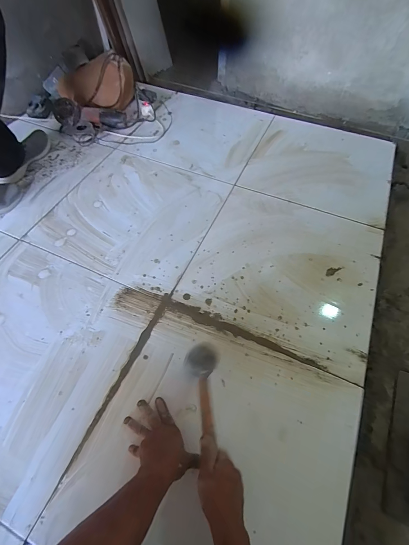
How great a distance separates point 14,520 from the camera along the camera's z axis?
1.581 feet

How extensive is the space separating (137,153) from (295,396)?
99.8 cm

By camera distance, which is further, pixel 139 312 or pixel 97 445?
pixel 139 312

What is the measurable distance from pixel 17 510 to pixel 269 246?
0.806 meters

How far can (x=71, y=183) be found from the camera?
0.952 m

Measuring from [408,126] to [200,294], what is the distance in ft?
4.034

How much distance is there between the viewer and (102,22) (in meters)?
1.339

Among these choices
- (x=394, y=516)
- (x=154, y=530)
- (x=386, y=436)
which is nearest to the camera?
(x=154, y=530)

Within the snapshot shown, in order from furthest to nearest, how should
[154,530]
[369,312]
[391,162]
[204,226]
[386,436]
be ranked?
[391,162] > [204,226] > [369,312] > [386,436] > [154,530]

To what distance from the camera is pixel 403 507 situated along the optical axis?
0.522m

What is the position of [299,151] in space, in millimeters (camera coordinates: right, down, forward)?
(379, -484, 1073)

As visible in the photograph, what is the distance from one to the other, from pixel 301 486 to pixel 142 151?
1.138 metres

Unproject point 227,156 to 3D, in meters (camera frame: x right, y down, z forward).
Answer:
(0.088, -0.457, 1.050)

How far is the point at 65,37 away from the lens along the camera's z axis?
1.276m

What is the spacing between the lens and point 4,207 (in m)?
0.875

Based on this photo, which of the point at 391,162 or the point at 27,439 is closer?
the point at 27,439

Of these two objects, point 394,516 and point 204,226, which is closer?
point 394,516

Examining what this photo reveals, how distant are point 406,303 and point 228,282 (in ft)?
1.680

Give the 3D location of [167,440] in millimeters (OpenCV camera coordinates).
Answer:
(-66, 303, 482)

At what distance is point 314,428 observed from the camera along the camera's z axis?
55.2 centimetres

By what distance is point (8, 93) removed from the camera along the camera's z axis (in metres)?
1.135

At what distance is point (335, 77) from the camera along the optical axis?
115.6 cm

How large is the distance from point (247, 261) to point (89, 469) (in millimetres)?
598
